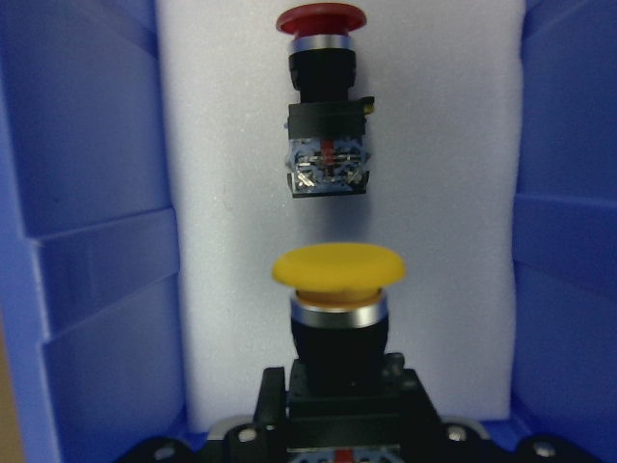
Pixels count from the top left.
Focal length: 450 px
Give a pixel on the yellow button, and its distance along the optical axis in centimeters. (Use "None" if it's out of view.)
column 338, row 280, 12.5 cm

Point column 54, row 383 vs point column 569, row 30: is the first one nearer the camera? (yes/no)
Yes.

